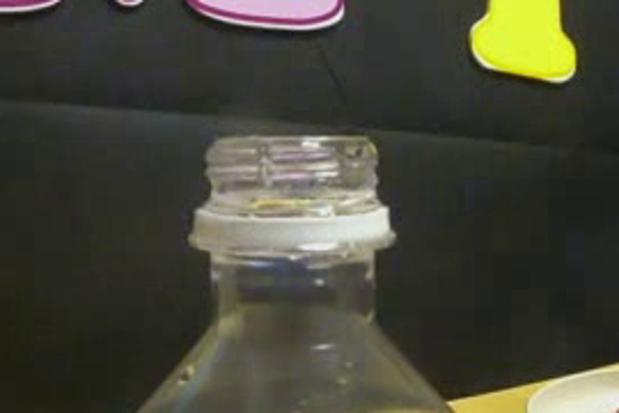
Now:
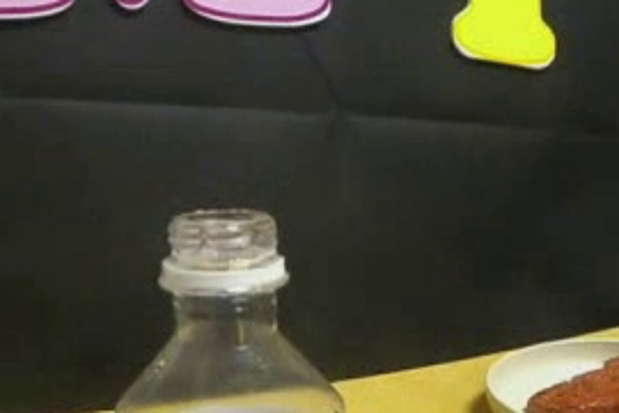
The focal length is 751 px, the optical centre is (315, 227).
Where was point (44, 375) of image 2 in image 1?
[29, 407]
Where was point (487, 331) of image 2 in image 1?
[507, 363]
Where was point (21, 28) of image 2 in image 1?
[9, 24]
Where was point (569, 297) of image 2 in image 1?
[591, 326]
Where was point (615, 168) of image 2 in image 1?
out of view
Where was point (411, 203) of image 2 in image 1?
[429, 222]
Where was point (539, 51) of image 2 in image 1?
[559, 64]
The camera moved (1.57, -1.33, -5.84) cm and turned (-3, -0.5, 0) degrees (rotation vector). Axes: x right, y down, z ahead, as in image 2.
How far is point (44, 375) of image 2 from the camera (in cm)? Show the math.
In image 1: (29, 407)
Lens distortion: too large to triangulate
Depth ≈ 57.1 cm
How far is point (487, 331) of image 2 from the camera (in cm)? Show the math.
In image 1: (507, 363)
Lens distortion: too large to triangulate
Depth ≈ 84.3 cm
